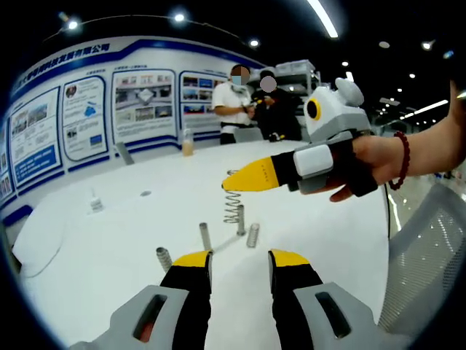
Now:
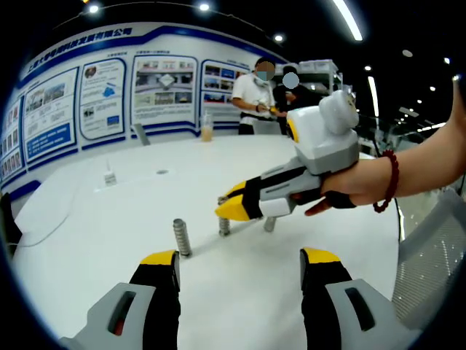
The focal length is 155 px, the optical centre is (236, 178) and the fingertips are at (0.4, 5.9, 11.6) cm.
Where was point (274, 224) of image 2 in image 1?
[256, 238]
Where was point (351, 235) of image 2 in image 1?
[337, 238]
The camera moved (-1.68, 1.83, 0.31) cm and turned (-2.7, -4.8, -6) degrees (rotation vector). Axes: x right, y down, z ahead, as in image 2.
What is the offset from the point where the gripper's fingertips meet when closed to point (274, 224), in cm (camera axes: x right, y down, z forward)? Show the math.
Match in image 1: (256, 238)
Lens distortion: too large to triangulate
Depth by eye ≈ 24.3 cm
Right of the camera ≈ 6.2 cm
Down from the camera ≈ 7.5 cm
From the fingertips = (right, down, depth) - fingertips = (6.2, 7.5, 24.3) - (0.4, 5.9, 11.6) = (5.8, 1.6, 12.7) cm
Between the fingers? no
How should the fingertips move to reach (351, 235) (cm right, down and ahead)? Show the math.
Match in image 1: (337, 238)
Lens distortion: too large to triangulate
Depth by eye ≈ 20.5 cm
Right of the camera ≈ 20.3 cm
Down from the camera ≈ 10.2 cm
From the fingertips = (right, down, depth) - fingertips = (20.3, 10.2, 20.5) - (0.4, 5.9, 11.6) = (19.9, 4.3, 8.9) cm
Between the fingers? no
